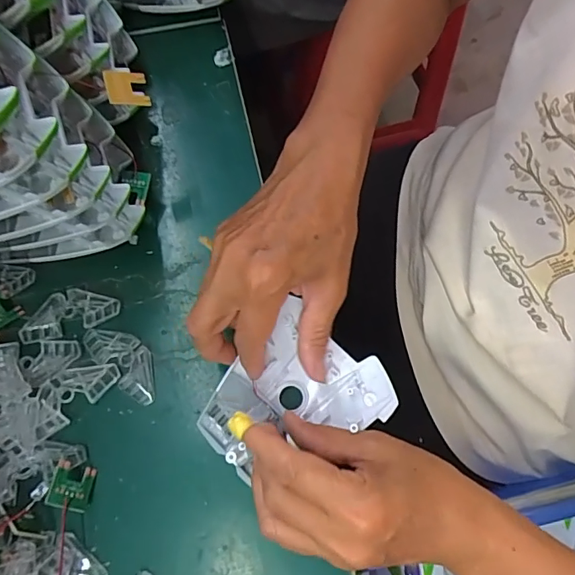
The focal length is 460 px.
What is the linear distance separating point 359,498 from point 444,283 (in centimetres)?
21.4

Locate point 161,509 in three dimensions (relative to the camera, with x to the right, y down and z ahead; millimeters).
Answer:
(-80, 140, 294)

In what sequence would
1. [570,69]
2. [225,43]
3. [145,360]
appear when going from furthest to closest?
[225,43] > [145,360] > [570,69]

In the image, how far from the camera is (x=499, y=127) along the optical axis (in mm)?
309

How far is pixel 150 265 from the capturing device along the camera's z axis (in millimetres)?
349

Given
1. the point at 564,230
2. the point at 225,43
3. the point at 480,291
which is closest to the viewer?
the point at 564,230

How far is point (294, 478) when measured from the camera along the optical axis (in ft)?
0.776

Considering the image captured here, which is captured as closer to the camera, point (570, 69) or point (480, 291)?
point (570, 69)

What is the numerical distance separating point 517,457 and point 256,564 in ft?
0.829

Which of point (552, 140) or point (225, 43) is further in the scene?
point (225, 43)

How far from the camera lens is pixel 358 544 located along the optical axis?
225mm

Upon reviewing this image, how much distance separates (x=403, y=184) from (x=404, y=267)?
8.8 cm

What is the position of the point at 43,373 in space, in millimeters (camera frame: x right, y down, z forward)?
(-164, 58, 316)

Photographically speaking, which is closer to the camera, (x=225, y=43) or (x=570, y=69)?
(x=570, y=69)

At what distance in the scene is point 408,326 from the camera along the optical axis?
46.6 cm

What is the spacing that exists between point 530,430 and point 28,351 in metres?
0.390

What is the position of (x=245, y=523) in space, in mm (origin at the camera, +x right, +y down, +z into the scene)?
(-26, 149, 292)

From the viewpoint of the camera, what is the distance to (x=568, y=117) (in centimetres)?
24.6

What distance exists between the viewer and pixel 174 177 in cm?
37.6

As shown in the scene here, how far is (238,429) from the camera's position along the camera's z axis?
261 millimetres

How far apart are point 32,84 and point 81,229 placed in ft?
0.299

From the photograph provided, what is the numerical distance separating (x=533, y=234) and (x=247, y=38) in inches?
23.02

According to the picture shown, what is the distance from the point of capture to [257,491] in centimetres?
26.1
